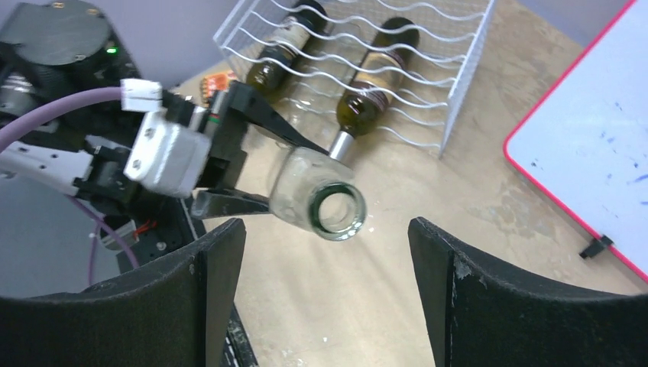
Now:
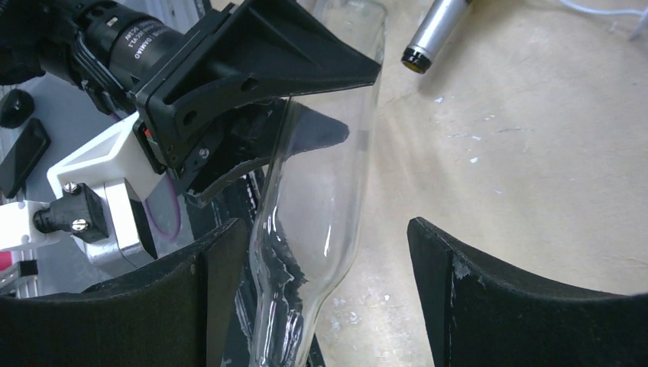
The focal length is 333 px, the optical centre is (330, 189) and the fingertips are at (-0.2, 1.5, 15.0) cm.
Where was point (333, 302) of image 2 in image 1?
[282, 354]
